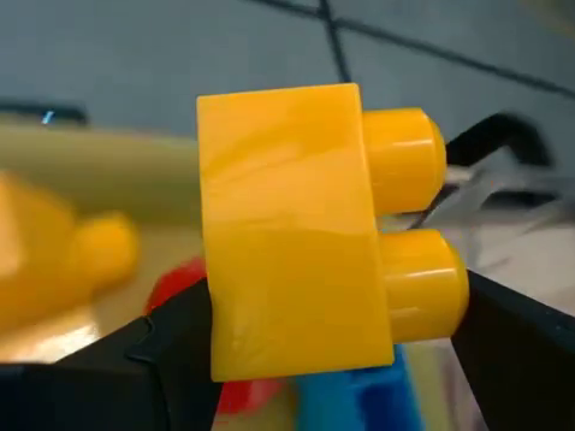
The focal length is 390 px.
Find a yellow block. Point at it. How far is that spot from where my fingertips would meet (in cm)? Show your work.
Where the fingertips would meet: at (344, 286), depth ≈ 11.0 cm
Yellow block: at (314, 165), depth ≈ 8.8 cm
Forward = object depth - fingertip depth = 8.8 - 11.0 = -2.2 cm
Right of the fingertips ≈ -0.9 cm
Down from the fingertips ≈ -3.1 cm
Total distance = √(forward² + right² + down²) = √((-2.2)² + (-0.9)² + (-3.1)²) = 3.9 cm
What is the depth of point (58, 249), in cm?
13.4
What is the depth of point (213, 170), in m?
0.088
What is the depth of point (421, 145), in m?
0.090
